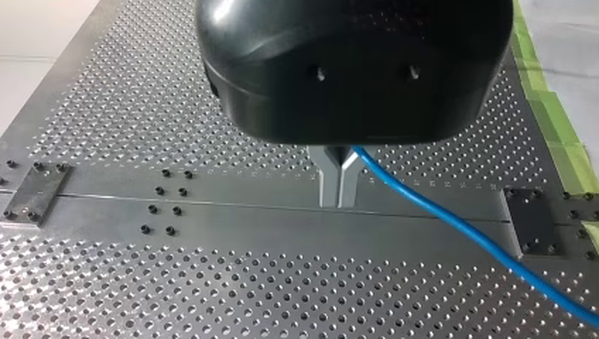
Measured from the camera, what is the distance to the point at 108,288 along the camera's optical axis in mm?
472

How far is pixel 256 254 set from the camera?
1.642 ft

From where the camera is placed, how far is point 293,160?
1.956 ft

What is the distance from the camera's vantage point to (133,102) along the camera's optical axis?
671 millimetres

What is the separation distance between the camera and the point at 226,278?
18.92 inches

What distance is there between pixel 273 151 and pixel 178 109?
17.3 centimetres

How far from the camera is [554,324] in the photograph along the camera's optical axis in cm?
45.3

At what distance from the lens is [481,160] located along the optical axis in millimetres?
600

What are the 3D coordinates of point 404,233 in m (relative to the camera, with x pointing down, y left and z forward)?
(0.062, -0.122, 0.521)

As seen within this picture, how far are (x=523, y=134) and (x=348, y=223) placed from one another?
0.312 meters

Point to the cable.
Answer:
[459,226]

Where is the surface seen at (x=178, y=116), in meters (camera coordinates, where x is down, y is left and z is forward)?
(-0.101, 0.190, 0.652)

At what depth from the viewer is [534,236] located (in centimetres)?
51.7

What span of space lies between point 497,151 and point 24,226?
62.7cm

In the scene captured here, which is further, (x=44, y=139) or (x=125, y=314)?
(x=44, y=139)

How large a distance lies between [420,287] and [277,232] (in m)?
0.176

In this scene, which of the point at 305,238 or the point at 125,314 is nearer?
the point at 125,314

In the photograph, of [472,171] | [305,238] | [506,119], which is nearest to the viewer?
[305,238]
